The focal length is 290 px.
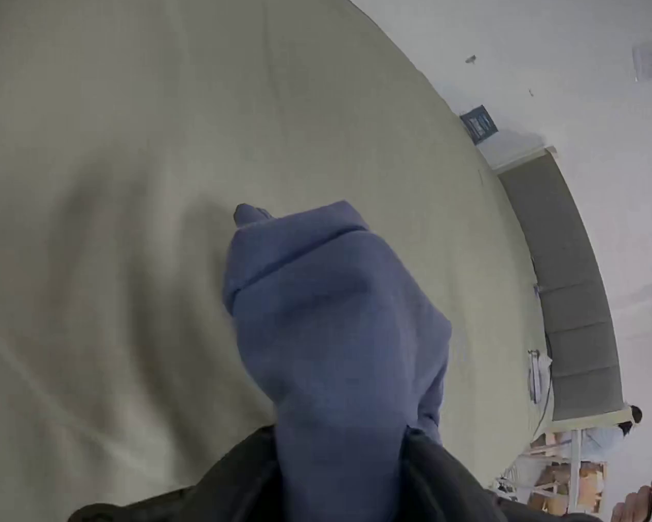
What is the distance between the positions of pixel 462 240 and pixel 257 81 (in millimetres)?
386

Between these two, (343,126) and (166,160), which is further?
(343,126)

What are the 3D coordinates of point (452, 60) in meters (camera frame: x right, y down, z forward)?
(0.427, -0.732, 0.828)

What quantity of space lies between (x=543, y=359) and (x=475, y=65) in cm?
104.7

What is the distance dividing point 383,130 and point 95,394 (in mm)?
398

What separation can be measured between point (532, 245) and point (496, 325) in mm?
743

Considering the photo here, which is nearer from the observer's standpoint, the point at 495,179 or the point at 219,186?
the point at 219,186

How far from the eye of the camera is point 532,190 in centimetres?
105.0

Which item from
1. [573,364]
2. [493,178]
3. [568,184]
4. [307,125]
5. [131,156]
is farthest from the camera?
[568,184]

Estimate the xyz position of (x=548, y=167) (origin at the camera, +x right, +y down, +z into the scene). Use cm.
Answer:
(98.0, -45.6, 102.4)

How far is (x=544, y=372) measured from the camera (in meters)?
0.710

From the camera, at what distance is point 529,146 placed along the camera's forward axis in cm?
112.3

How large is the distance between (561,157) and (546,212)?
0.486 meters

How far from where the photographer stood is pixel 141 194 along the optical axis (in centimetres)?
13.0

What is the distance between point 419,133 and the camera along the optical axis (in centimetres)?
48.4

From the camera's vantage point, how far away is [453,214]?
1.504ft

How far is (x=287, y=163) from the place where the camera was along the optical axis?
0.696ft

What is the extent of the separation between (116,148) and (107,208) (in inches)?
1.47

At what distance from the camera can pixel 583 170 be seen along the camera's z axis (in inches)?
46.02

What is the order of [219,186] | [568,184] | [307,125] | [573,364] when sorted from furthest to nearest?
[568,184], [573,364], [307,125], [219,186]

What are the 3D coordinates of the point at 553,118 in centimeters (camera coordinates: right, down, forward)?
(98.4, -67.8, 94.3)

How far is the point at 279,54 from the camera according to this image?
0.258m

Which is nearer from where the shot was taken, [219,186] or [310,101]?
[219,186]
